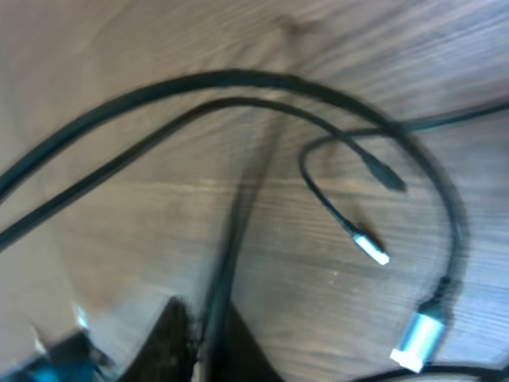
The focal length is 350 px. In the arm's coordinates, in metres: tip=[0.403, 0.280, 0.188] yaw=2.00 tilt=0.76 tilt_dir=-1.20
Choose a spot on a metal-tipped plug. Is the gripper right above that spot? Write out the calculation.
Metal-tipped plug: pixel (411, 353)
Spot straight below the gripper: (417, 161)
Error right in the image: about 0.027 m
Error up in the image: about -0.150 m
Image right, in the arm's axes = (cos(yaw), sin(yaw)) = (cos(2.00), sin(2.00)) = (-0.416, 0.909)
Image up, in the arm's axes = (-sin(yaw), cos(yaw)) = (-0.909, -0.416)
Move = error right * image right + error up * image up = 0.027 * (-0.416, 0.909) + (-0.150) * (-0.909, -0.416) = (0.125, 0.087) m
New position = tip + move = (0.403, 0.280) + (0.125, 0.087) = (0.528, 0.367) m
Distance to move = sqrt(0.125^2 + 0.087^2) = 0.152 m
Lined up (within 0.02 m)? 0.152 >= 0.02, so no
